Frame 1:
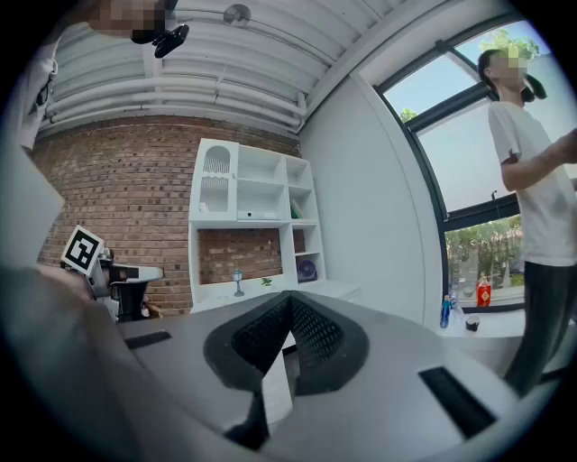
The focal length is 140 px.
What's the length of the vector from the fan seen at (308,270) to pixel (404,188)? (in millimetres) Around 918 millimetres
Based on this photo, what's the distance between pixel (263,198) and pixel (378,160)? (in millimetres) Around 1012 millimetres
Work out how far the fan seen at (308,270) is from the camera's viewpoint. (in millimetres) Around 1084 millimetres
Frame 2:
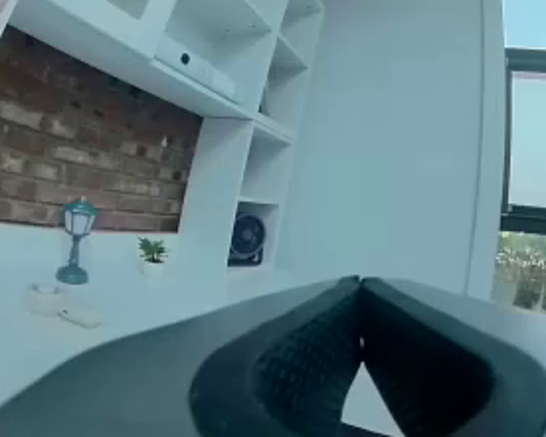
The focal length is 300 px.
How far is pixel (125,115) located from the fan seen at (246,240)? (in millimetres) Around 573 millimetres
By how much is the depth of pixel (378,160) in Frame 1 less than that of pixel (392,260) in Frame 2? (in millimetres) 286 millimetres
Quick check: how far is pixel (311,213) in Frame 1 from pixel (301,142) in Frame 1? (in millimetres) Around 1132 millimetres
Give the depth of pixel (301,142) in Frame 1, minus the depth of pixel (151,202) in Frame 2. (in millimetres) 593 millimetres
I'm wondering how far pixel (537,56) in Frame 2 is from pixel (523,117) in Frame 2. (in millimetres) Around 353 millimetres
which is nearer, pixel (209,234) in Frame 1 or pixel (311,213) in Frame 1 Pixel (209,234) in Frame 1
